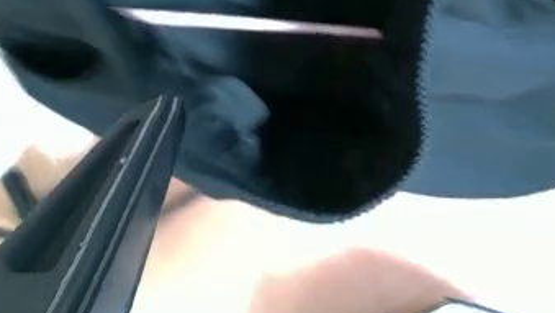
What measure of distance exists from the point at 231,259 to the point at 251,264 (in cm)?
4.8

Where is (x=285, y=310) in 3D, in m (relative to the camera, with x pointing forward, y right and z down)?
(1.257, 0.022, 0.353)

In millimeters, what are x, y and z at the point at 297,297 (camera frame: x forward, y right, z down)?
(1263, 49, 325)

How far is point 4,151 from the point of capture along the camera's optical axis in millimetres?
1371

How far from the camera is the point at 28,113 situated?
128.1 cm

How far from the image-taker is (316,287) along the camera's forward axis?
1267mm

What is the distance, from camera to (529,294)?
1.231m

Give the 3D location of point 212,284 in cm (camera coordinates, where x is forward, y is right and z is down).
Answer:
(128.6, -14.8, 29.5)

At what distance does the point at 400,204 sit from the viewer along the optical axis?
1300 mm

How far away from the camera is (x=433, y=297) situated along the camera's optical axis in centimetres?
123.6

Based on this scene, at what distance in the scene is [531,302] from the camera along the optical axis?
122.6 cm

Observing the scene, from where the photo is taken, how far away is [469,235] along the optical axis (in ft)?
4.187

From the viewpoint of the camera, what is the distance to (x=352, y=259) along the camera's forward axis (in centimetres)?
127.8
